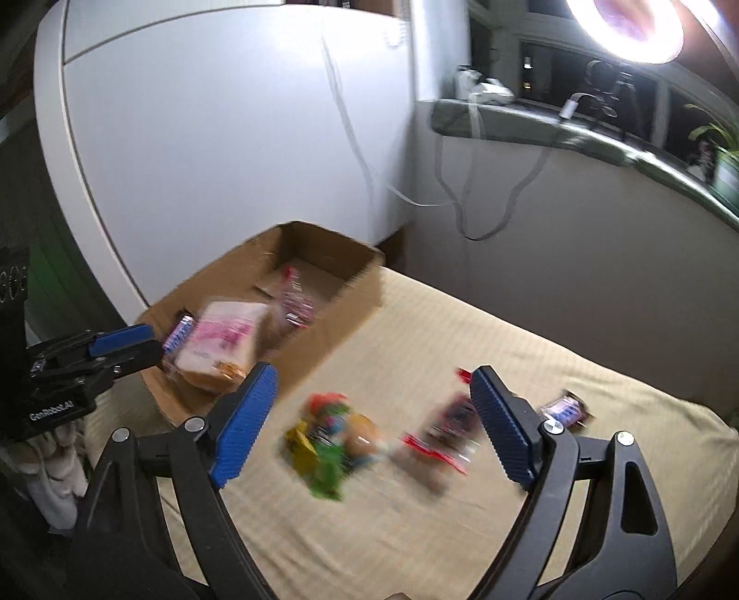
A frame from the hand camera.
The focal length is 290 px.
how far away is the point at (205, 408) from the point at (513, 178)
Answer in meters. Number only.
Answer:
0.617
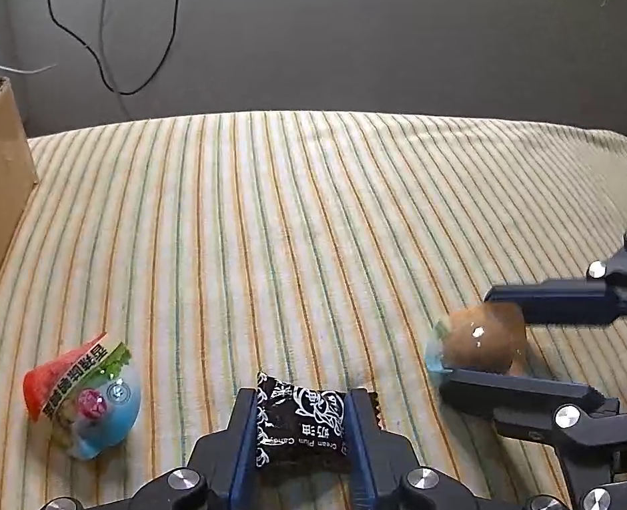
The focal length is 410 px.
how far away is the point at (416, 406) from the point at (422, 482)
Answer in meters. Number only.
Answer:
0.058
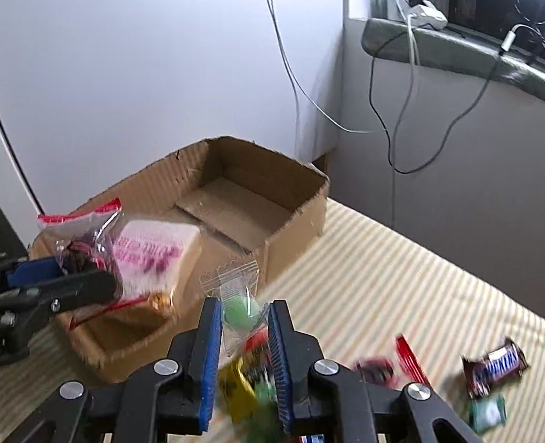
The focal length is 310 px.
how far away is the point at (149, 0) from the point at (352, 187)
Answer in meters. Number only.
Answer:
0.616
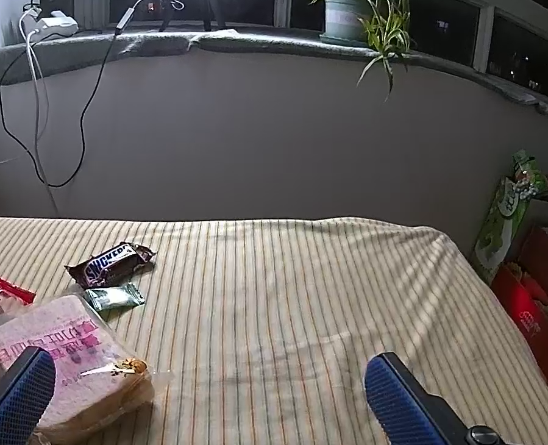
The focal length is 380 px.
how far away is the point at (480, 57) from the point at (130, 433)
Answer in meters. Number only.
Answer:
1.754
